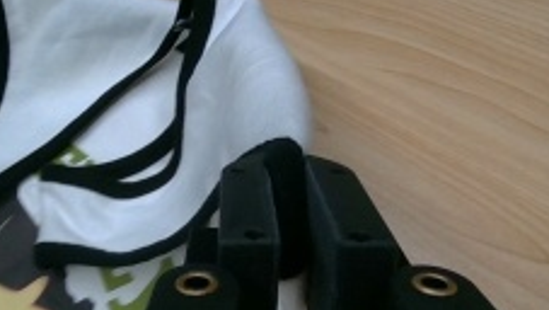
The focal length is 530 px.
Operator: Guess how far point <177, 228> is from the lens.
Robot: 20.2 centimeters
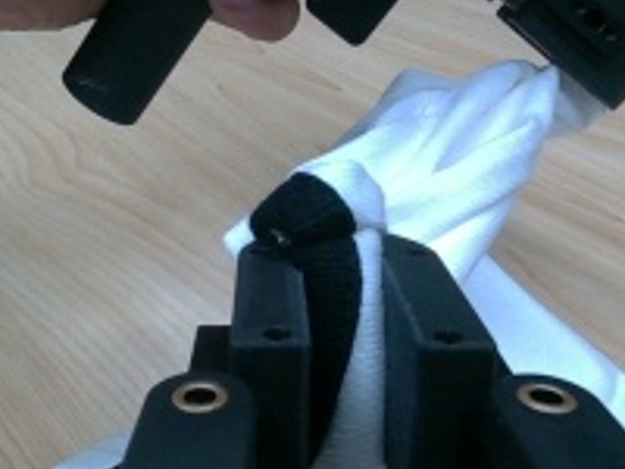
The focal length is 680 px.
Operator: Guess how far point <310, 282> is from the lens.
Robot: 9.5 centimeters
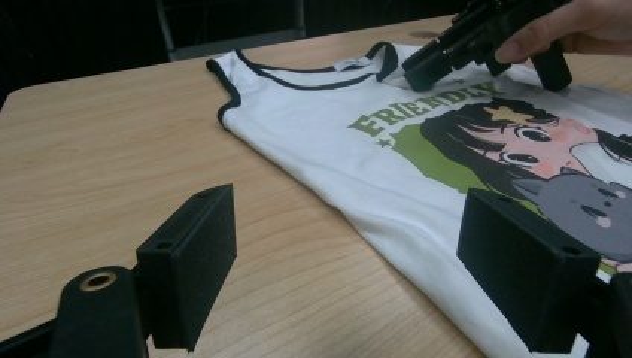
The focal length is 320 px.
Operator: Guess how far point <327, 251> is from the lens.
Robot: 16.6 centimeters
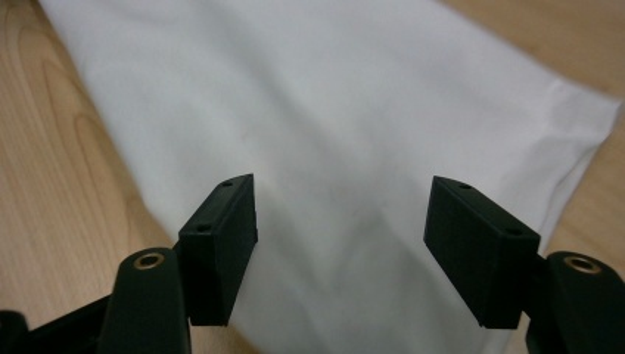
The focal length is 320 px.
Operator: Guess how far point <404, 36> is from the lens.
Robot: 17.7 centimeters
